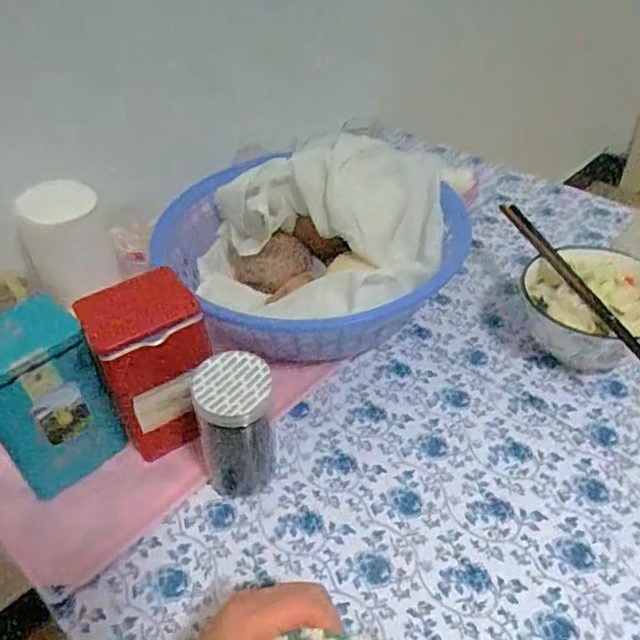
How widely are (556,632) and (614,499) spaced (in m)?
0.124

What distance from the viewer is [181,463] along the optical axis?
507 millimetres

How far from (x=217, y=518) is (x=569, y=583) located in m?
0.267

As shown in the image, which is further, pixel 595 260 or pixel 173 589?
pixel 595 260

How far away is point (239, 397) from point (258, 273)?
0.852 ft

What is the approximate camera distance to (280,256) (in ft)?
2.077

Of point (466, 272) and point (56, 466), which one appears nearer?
point (56, 466)

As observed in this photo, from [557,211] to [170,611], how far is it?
26.09 inches

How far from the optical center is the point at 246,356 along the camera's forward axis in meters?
0.420

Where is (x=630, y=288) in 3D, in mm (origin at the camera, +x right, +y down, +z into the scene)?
(295, -30, 555)

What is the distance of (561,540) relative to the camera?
17.40 inches

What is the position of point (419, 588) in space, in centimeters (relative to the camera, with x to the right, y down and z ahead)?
(7.2, 19.3, 41.9)

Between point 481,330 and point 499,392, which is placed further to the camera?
point 481,330

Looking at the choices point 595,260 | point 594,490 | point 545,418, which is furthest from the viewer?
point 595,260

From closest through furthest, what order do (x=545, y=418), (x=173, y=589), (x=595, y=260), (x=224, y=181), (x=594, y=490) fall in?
(x=173, y=589) < (x=594, y=490) < (x=545, y=418) < (x=595, y=260) < (x=224, y=181)

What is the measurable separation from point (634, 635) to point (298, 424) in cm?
29.3

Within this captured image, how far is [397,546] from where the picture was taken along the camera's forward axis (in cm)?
44.2

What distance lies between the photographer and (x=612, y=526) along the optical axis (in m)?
0.449

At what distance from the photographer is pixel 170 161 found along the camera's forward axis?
0.731 meters

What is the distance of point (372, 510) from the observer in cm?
46.6

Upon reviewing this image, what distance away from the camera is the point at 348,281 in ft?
1.731

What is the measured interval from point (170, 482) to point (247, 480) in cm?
6.7

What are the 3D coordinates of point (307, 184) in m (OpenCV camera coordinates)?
(-0.014, -0.144, 0.618)
